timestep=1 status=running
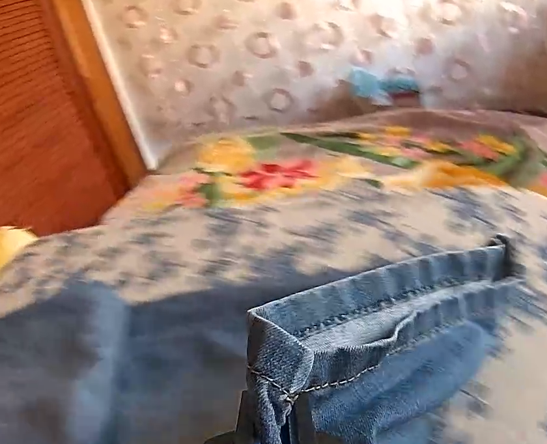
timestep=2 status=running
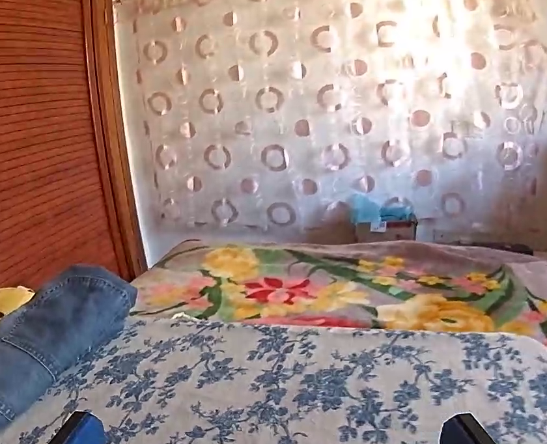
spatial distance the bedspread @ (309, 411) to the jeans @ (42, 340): 0.31 meters
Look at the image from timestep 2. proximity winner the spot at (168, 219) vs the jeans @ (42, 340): the jeans @ (42, 340)
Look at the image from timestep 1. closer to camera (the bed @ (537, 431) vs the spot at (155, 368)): the bed @ (537, 431)
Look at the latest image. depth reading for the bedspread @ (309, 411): 0.33 meters
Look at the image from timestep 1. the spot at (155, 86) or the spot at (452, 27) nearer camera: the spot at (452, 27)
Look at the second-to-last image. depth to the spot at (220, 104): 2.24 meters
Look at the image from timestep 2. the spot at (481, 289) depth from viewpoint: 1.13 meters
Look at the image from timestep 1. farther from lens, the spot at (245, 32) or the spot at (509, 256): the spot at (245, 32)
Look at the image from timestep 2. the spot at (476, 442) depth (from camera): 0.08 meters
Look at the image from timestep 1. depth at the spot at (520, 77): 1.71 meters
